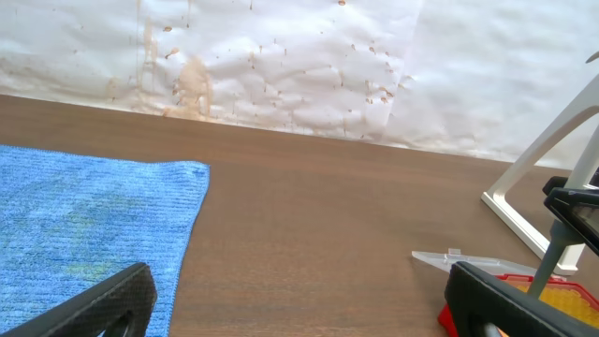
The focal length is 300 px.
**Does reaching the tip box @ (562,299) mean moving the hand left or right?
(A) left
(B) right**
B

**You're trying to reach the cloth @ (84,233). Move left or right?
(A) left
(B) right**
A

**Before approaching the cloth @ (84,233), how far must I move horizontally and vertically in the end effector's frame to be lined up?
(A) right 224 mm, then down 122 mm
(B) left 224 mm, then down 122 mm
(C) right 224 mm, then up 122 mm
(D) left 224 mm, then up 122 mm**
B

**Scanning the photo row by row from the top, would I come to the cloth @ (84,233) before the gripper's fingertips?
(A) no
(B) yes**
B

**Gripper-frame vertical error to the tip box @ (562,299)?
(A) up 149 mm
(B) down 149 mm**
B

